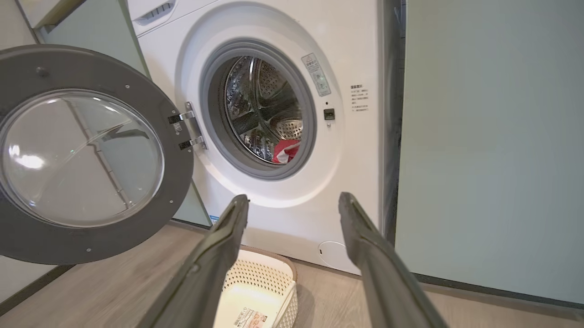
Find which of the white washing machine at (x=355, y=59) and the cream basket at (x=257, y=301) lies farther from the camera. The cream basket, I'd say.
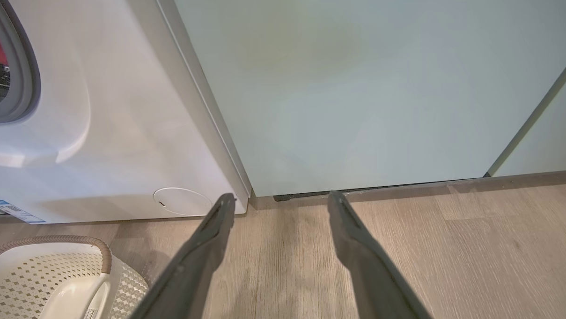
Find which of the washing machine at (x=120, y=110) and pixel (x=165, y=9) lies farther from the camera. The washing machine at (x=120, y=110), I'd say.
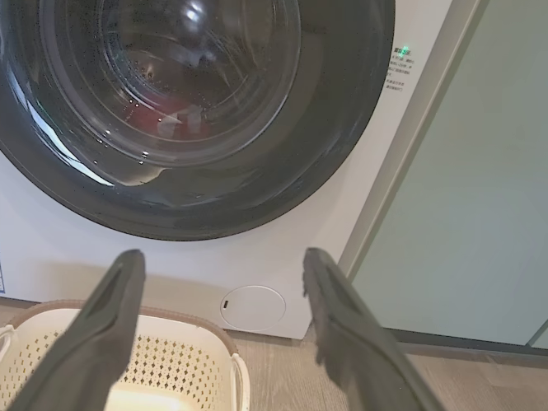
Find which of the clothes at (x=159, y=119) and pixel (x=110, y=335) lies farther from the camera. The clothes at (x=159, y=119), I'd say.
